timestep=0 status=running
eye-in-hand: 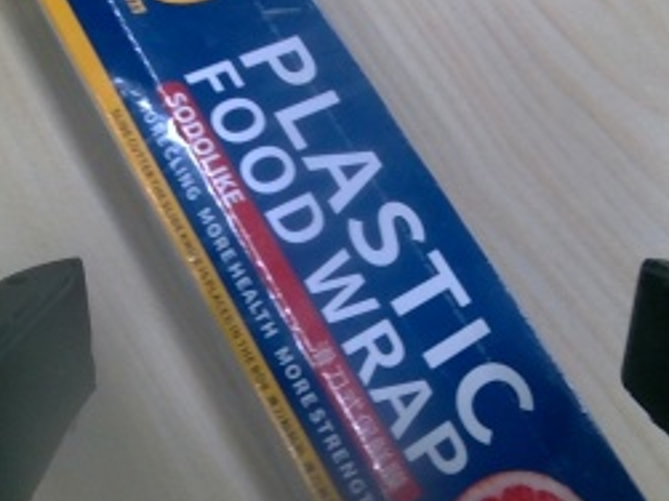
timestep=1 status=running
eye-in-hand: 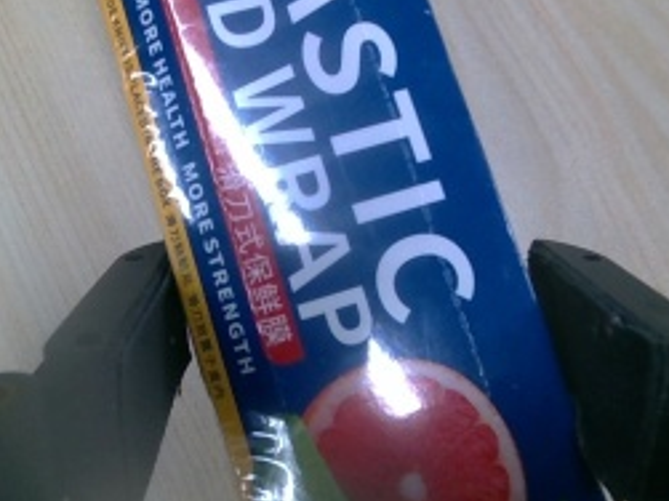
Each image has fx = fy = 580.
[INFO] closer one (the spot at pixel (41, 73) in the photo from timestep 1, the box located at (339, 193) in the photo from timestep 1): The box located at (339, 193) in the photo from timestep 1
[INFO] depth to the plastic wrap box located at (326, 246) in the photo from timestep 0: 0.103 metres
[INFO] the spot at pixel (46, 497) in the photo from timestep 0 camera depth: 0.135 metres
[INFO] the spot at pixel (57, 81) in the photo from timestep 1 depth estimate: 0.141 metres
